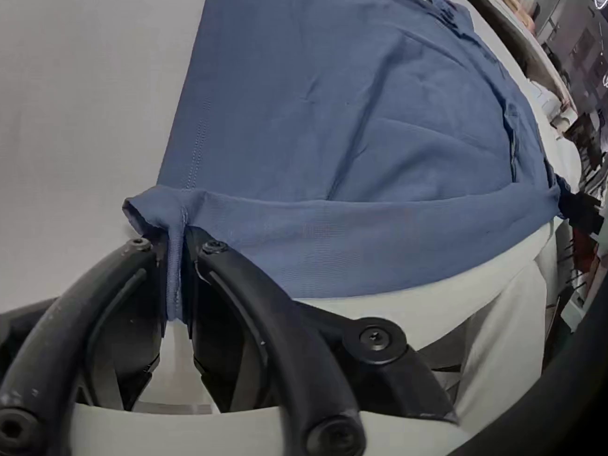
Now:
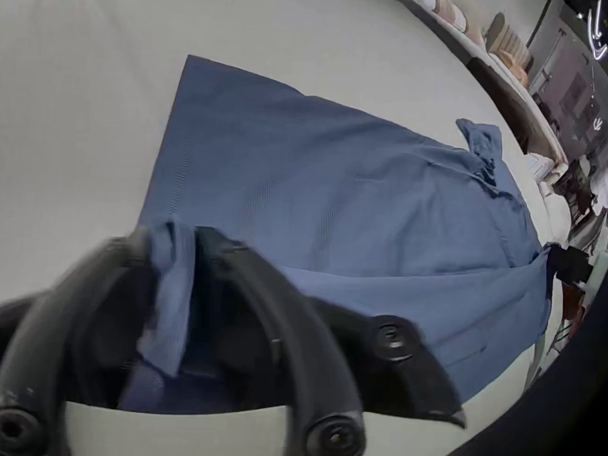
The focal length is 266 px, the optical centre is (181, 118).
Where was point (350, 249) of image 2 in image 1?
[331, 6]
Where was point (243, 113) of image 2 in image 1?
out of view
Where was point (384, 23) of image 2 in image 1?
out of view
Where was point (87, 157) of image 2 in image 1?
out of view
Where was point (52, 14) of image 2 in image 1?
out of view
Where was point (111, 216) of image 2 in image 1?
out of view
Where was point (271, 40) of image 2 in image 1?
out of view
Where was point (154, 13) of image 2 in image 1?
out of view
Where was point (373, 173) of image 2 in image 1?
out of view
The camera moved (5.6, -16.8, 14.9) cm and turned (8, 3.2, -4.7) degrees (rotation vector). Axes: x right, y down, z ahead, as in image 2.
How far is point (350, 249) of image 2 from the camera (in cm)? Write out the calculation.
In image 1: (331, 6)
Lens distortion: too large to triangulate
Depth by eye ≈ 14.2 cm
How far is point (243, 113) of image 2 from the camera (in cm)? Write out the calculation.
In image 1: out of view, so can't triangulate
Depth by eye ≈ 20.6 cm
